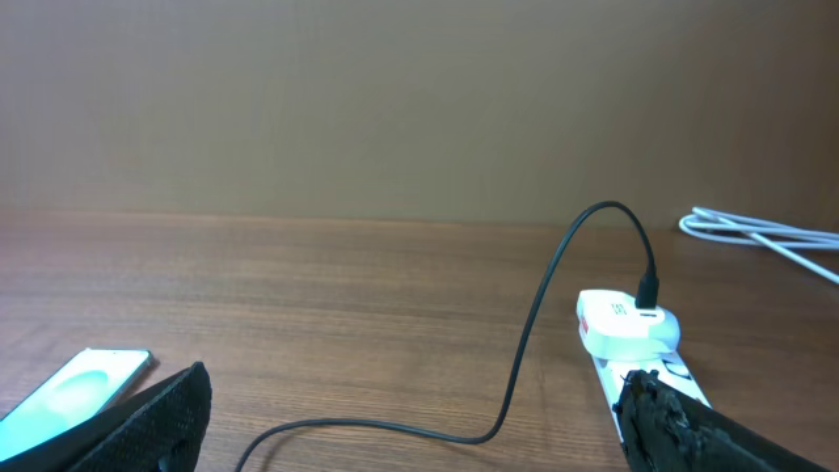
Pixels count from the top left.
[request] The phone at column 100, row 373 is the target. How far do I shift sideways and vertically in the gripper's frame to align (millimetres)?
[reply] 262 left / 178 down
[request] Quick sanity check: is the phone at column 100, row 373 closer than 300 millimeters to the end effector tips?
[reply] no
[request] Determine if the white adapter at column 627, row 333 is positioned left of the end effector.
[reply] no
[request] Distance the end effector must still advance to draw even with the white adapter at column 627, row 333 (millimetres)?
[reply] 190
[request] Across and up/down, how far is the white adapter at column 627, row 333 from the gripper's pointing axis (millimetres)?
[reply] 159 right / 130 down
